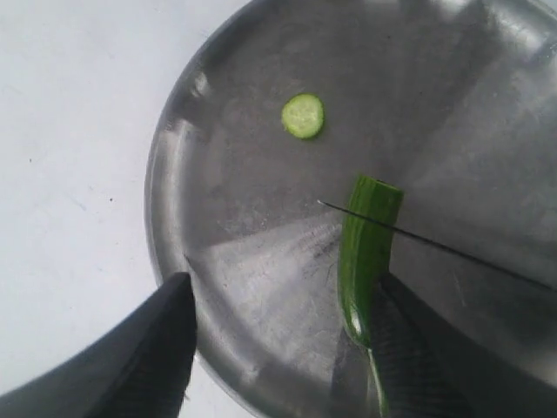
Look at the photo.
[request] Viewing this image upside down (turned, not mirrored), which side of the thin black knife @ <395, 230> is the round slice @ <302, 112> on, left or right?
[reply] right
[request] A crop window is centered on the thin black knife @ <395, 230>. To re-center it on the round slice @ <302, 112>, which way should it slide, left or right?
[reply] left
[request] If you stood in front of the camera, facing it, which way, left or right, would you turn your head to look straight at the vegetable @ <366, 241>?
[reply] left
[request] Scanning this photo from top to bottom, which do you reach first, the vegetable @ <366, 241> or the round slice @ <302, 112>?
[reply] the round slice
[request] Poking the plate @ <436, 91> so it moves away from the image's vertical centre line: right or left side?
[reply] left
